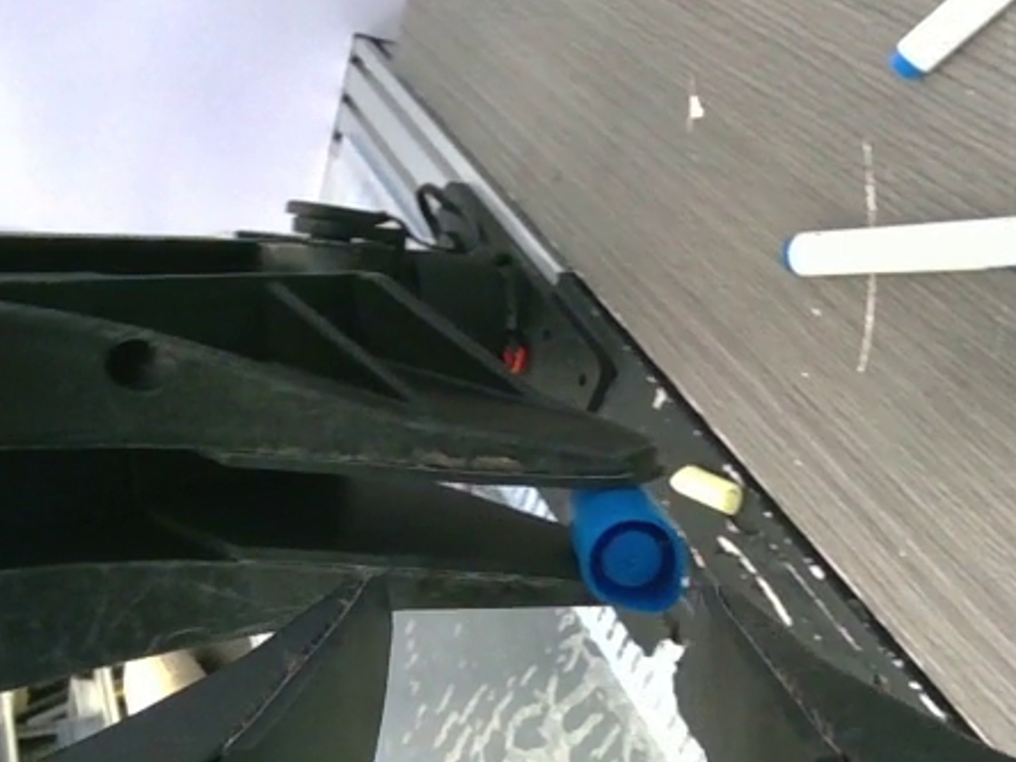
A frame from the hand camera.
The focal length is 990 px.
* **the blue pen cap at (630, 552) physical width:** 1.6 centimeters
* **the blue pen cap at (630, 552) camera depth:** 14.6 centimeters
